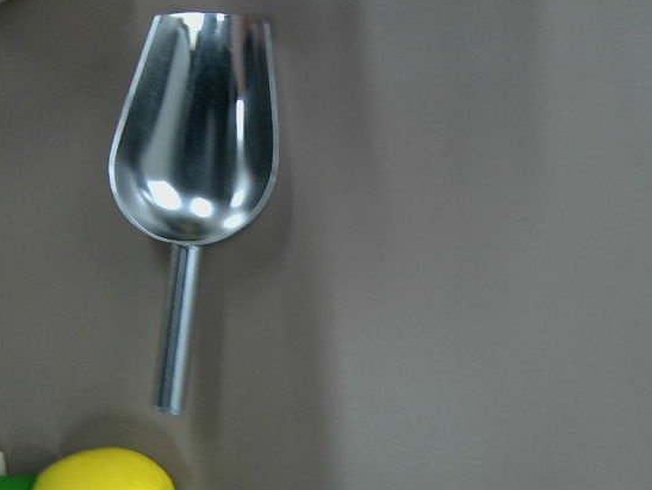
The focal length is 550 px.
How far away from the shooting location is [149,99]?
1.054 ft

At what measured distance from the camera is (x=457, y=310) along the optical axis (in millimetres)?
340

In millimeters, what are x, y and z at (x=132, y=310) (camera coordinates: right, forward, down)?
(-129, 366, 44)

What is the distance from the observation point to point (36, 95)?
366 millimetres

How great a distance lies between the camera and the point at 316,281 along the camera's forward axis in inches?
13.78

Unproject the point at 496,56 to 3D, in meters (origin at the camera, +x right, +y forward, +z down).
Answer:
(0.101, 0.330, -0.112)

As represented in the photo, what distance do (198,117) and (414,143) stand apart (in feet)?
0.425

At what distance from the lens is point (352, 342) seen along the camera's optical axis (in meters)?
0.349

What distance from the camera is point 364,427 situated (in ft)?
1.152

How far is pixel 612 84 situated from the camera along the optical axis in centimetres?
32.3

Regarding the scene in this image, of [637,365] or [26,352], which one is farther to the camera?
[26,352]

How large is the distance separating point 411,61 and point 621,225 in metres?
0.158

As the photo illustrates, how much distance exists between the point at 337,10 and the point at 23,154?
0.229 meters

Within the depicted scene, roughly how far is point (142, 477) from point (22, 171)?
21.7cm

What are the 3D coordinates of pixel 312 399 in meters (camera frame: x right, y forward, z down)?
(-0.008, 0.354, 0.100)

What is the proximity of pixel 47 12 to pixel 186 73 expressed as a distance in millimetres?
122

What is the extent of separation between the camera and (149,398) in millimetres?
368

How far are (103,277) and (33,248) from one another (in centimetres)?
5.3

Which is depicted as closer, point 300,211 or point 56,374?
point 300,211

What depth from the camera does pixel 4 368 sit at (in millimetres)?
380

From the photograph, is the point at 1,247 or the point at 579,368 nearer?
the point at 579,368
